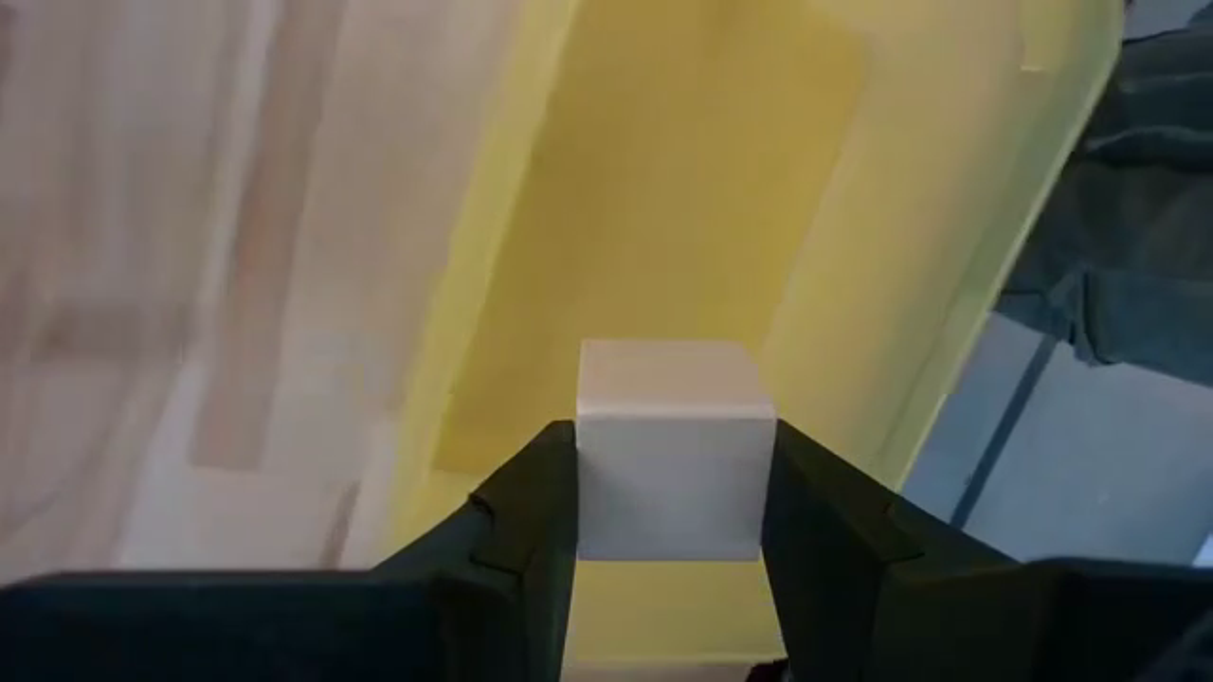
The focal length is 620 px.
camera depth of the plain wood cube:
0.094 m.
the plain wood cube width, estimated:
0.029 m.
